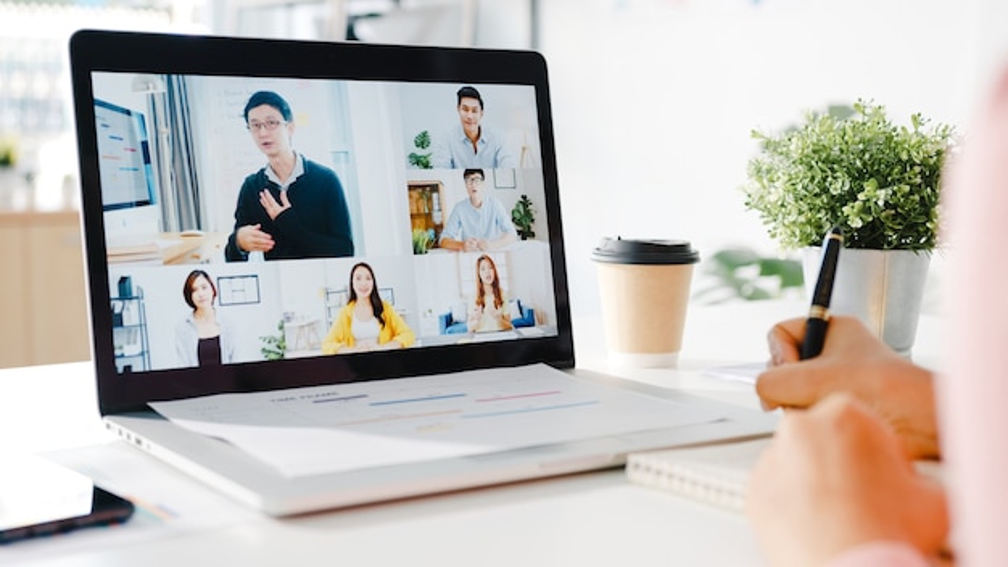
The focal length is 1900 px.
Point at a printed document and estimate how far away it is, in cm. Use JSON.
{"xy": [421, 418], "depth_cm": 112.5}
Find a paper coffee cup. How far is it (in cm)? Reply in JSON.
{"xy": [644, 298], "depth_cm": 139.0}
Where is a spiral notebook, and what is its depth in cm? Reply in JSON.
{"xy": [717, 469], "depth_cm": 100.9}
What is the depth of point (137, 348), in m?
1.165
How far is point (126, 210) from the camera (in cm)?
117.8
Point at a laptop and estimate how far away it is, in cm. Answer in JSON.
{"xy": [340, 273], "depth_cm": 124.6}
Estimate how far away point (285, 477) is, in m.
1.002
